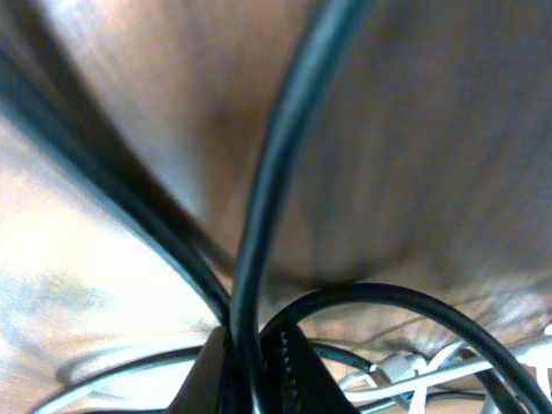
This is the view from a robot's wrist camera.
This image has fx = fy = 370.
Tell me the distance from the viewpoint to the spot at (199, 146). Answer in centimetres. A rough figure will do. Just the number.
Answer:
4
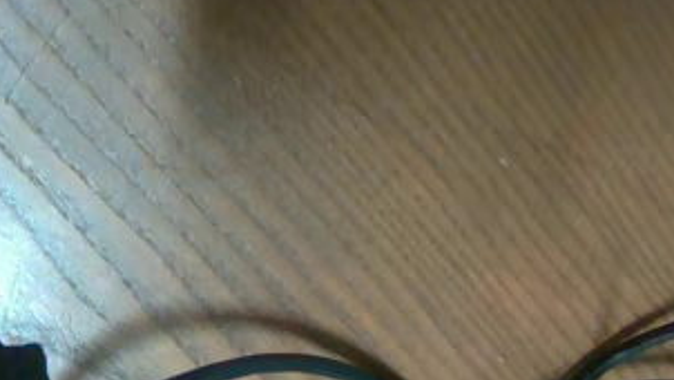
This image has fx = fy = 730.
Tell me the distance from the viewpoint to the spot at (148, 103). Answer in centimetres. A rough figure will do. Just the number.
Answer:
16
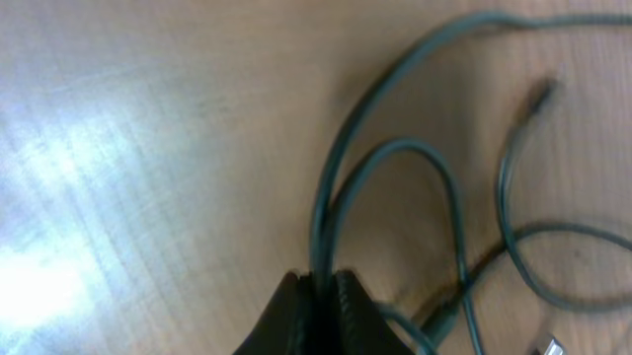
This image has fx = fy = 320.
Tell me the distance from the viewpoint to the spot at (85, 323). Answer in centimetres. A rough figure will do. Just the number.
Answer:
13
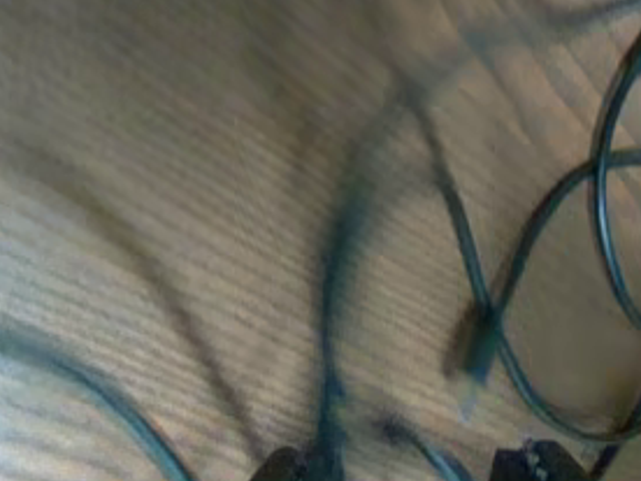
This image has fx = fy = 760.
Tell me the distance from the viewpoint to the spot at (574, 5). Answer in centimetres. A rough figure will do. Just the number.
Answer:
26
